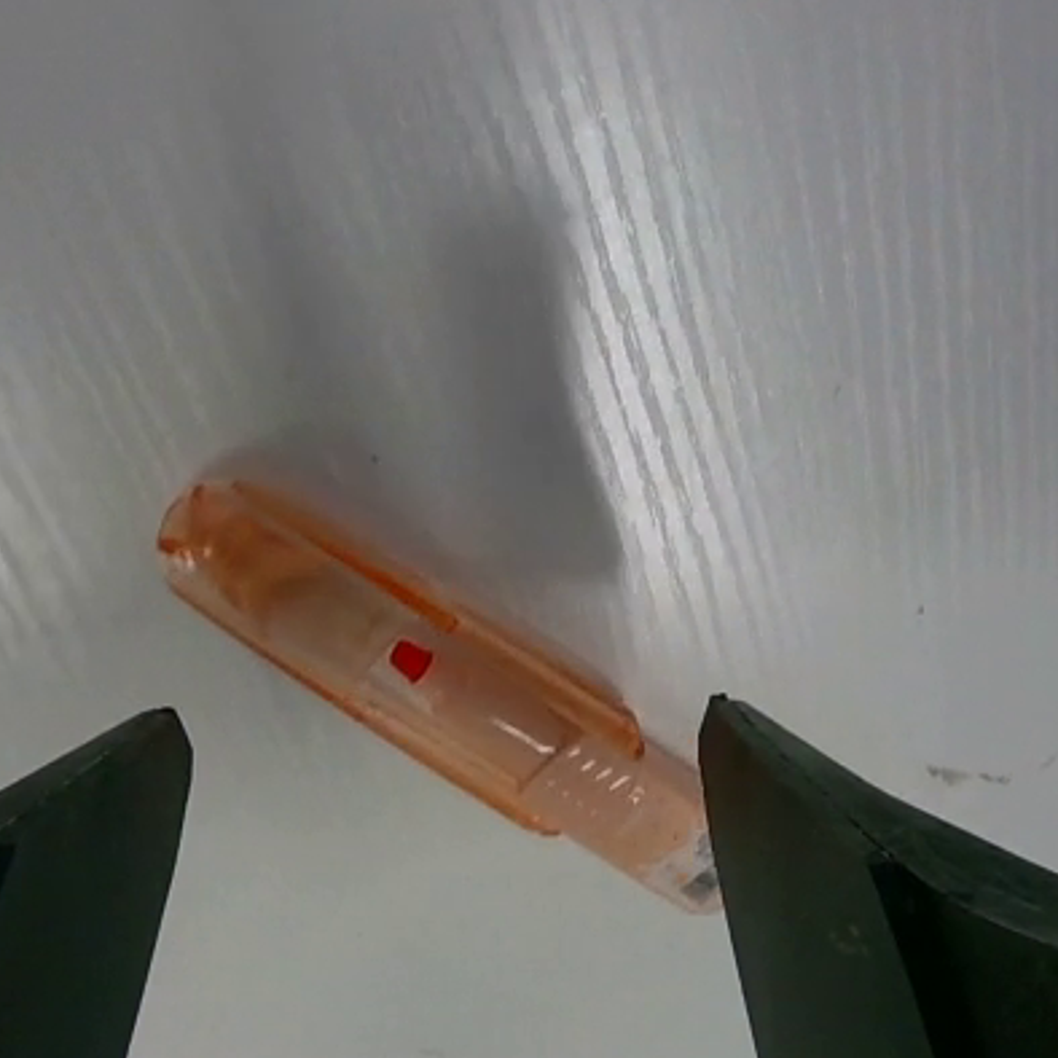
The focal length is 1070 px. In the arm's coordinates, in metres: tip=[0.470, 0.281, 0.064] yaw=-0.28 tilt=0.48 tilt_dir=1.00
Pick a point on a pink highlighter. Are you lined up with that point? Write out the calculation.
Pink highlighter: at (522, 731)
Going straight down, the gripper lands at: (426, 653)
Offset right in the picture ~ 0.015 m
Offset up in the picture ~ -0.015 m
Picture right, in the arm's axes = (cos(yaw), sin(yaw)) = (cos(-0.28), sin(-0.28)) = (0.961, -0.276)
Picture up, in the arm's axes = (-sin(yaw), cos(yaw)) = (0.276, 0.961)
Move = offset right * picture right + offset up * picture up = 0.015 * (0.961, -0.276) + (-0.015) * (0.276, 0.961) = (0.010, -0.019) m
Target = tip + move = (0.470, 0.281) + (0.010, -0.019) = (0.480, 0.262) m
Distance to move = sqrt(0.010**2 + (-0.019)**2) = 0.021 m
Lined up (within 0.02 m)? 0.021 >= 0.02, so no
